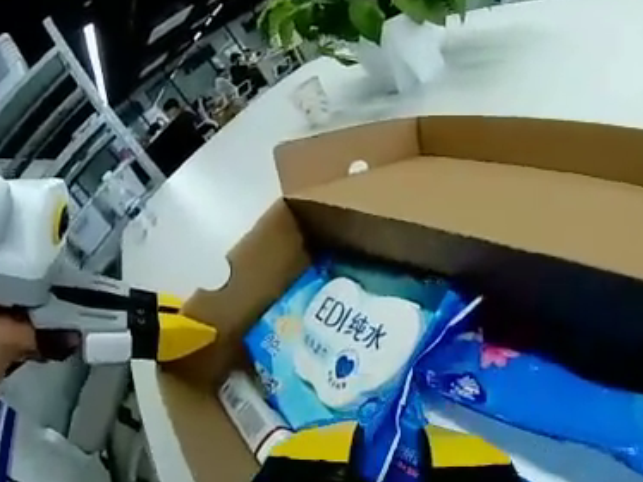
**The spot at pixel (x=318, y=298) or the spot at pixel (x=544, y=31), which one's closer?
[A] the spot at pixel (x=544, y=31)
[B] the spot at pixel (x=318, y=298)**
[B] the spot at pixel (x=318, y=298)

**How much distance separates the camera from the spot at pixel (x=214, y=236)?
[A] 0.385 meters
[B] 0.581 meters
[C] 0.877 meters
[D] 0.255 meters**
[B] 0.581 meters

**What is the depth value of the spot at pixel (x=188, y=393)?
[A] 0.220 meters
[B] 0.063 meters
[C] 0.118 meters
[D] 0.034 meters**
[A] 0.220 meters

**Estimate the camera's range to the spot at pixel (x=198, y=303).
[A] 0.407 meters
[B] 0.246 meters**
[B] 0.246 meters

